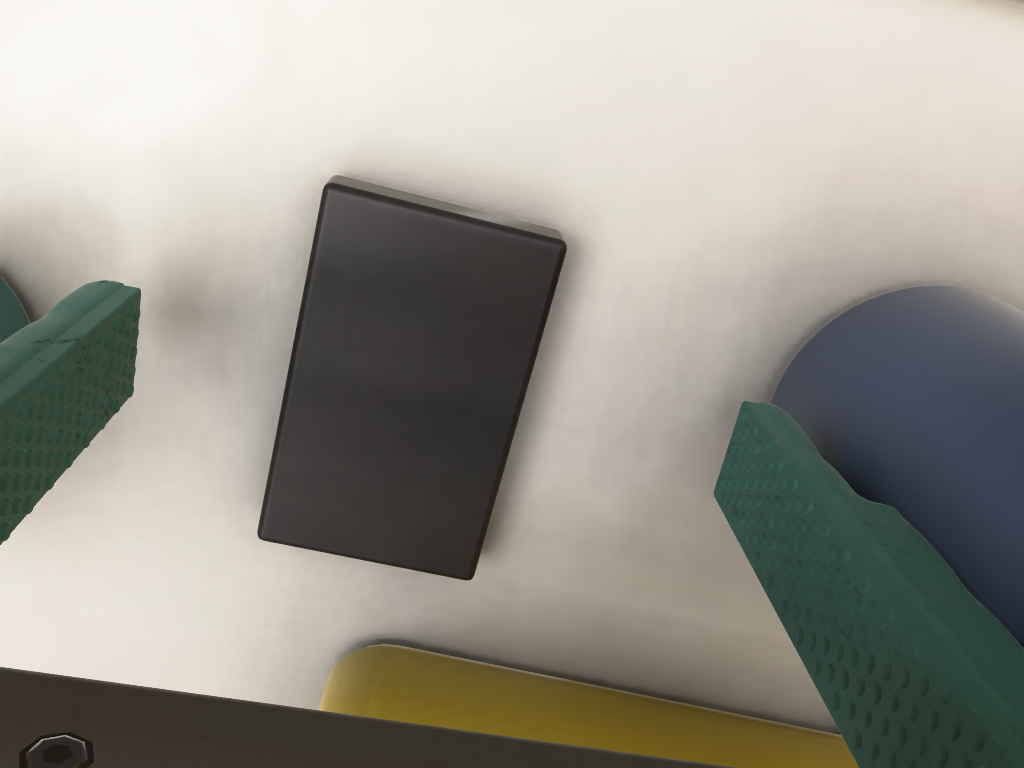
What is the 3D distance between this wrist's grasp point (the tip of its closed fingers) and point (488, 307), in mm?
24

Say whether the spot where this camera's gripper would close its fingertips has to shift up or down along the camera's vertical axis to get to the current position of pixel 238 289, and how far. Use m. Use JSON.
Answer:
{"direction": "up", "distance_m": 0.025}

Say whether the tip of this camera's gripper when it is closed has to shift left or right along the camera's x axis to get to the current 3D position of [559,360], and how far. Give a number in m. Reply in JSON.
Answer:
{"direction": "right", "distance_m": 0.027}

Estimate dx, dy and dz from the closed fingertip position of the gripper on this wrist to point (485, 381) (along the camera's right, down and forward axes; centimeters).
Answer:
(0.9, -0.3, 1.5)

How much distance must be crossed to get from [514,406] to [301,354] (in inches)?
1.98

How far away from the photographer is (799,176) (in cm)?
22.3

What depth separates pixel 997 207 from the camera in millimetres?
228

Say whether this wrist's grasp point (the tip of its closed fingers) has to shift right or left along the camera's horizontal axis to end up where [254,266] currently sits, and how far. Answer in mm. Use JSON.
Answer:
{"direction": "left", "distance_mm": 45}

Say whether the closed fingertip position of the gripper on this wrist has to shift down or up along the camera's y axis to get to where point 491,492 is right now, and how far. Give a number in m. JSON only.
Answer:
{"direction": "down", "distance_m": 0.024}

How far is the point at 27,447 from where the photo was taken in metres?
0.148

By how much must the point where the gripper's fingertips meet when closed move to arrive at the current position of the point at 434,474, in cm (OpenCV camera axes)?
(-0.4, 1.9, 2.2)

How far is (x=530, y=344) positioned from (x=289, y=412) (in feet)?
0.191

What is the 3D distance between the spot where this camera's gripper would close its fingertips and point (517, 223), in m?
0.043

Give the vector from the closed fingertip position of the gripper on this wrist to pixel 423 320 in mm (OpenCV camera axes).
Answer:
(-5, -17, 9)

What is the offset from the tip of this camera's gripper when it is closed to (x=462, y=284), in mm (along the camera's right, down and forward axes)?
(4, -25, 6)

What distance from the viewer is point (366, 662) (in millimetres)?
250

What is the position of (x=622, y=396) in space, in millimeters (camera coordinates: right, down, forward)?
(28, 3, 241)

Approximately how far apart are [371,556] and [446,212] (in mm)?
87

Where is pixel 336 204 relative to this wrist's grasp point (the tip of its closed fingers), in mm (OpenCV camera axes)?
(-23, -41, -2)

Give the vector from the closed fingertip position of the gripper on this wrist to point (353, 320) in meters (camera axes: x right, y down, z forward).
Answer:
(-0.021, -0.017, 0.008)
